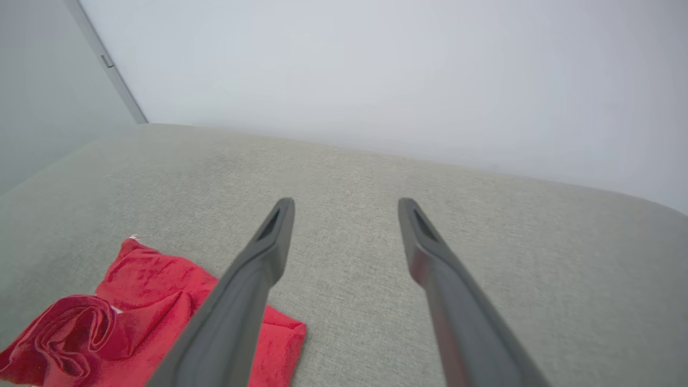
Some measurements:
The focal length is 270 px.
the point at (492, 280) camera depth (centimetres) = 25.6
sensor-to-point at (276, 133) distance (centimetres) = 71.5
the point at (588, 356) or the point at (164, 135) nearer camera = point at (588, 356)
